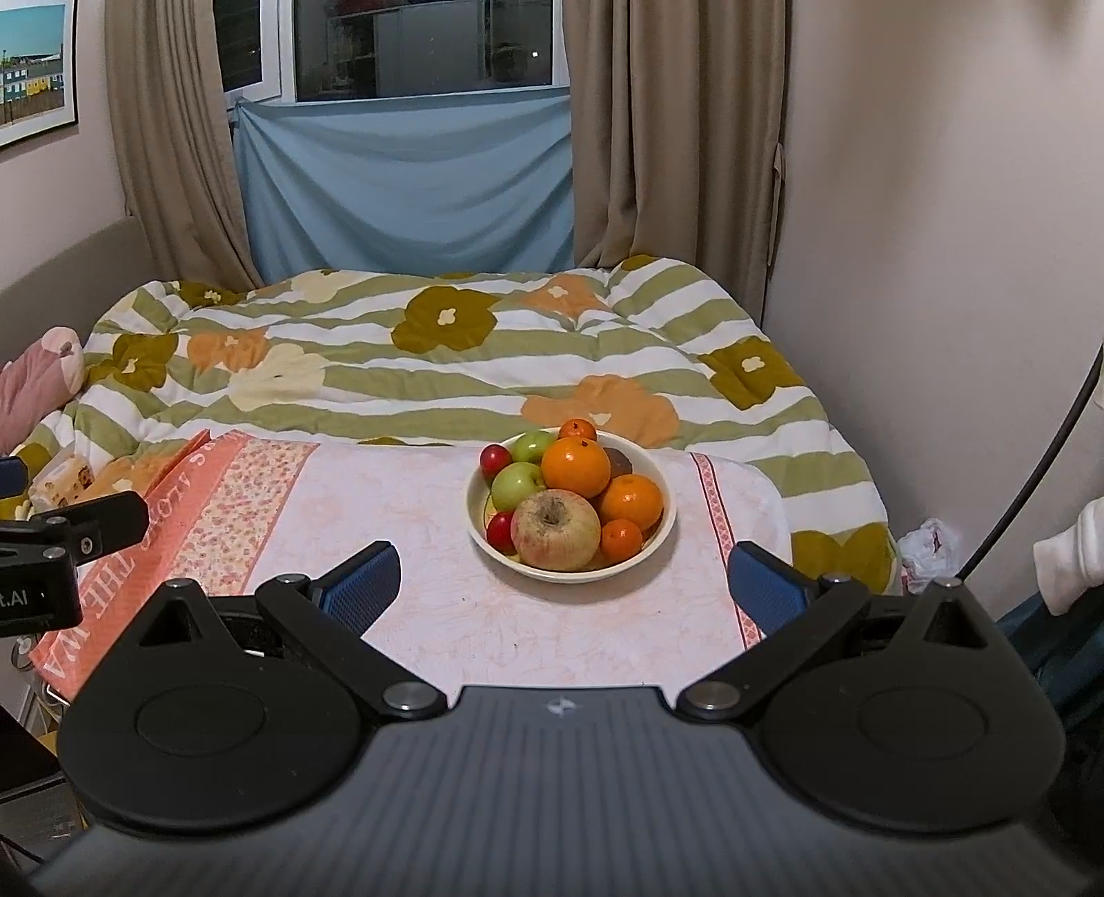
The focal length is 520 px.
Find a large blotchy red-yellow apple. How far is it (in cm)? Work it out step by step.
Position in the image: (557, 528)
Edge pixels: (510, 531), (600, 531)
Size in the image = 600 − 510 = 90 px
Actual size ≈ 7.2 cm
Depth = focal length × actual size ÷ size in the image = 520 × 7.2 ÷ 90 = 41.6 cm
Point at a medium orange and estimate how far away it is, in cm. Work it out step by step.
Position in the image: (622, 540)
Edge pixels: (621, 519), (621, 562)
Size in the image = 562 − 519 = 43 px
Actual size ≈ 3.6 cm
Depth = focal length × actual size ÷ size in the image = 520 × 3.6 ÷ 43 = 43.5 cm
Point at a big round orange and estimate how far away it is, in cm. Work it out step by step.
Position in the image: (577, 465)
Edge pixels: (543, 456), (610, 474)
Size in the image = √((610 − 543)² + (474 − 456)²) = 69 px
Actual size ≈ 6.1 cm
Depth = focal length × actual size ÷ size in the image = 520 × 6.1 ÷ 69 = 46.0 cm
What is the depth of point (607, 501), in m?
0.455
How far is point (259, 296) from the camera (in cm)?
141.1
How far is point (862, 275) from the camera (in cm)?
101.3
